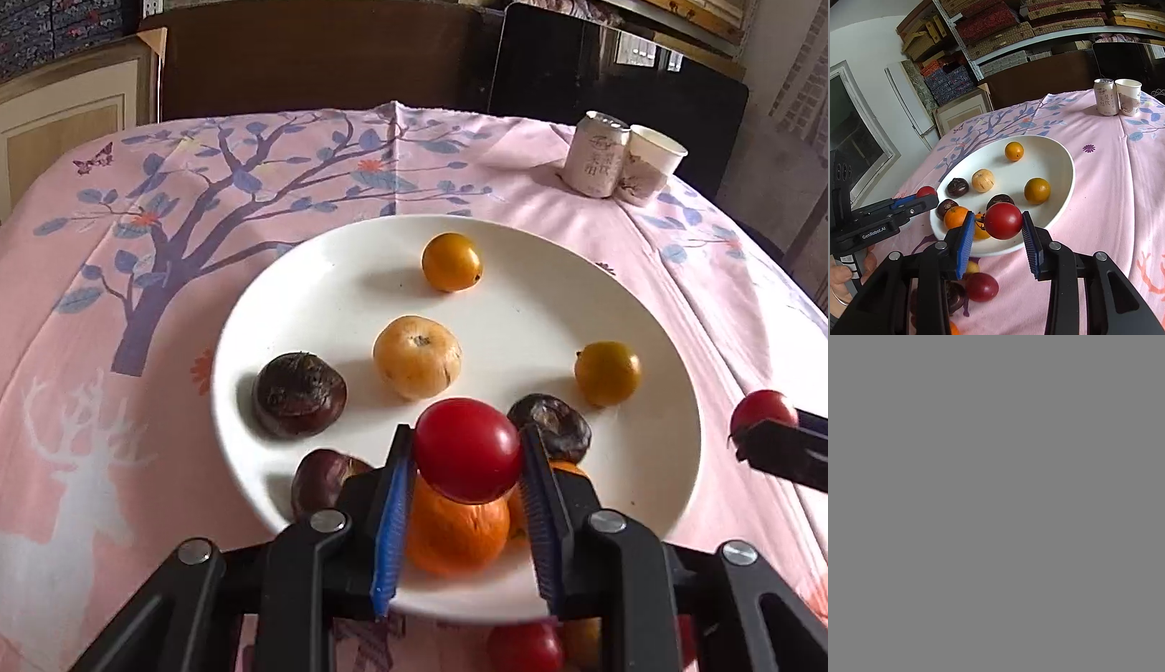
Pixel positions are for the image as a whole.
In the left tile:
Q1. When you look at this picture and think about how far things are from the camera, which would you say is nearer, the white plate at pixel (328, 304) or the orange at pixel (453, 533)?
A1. orange

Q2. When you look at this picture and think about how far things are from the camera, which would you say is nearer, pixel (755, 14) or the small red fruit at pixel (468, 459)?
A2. small red fruit at pixel (468, 459)

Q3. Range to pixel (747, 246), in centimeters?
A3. 41.1

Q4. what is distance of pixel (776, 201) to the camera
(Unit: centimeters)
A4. 108.6

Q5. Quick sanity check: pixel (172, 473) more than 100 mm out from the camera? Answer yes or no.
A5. Yes.

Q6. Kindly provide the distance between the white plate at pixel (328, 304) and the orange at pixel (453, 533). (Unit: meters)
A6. 0.160

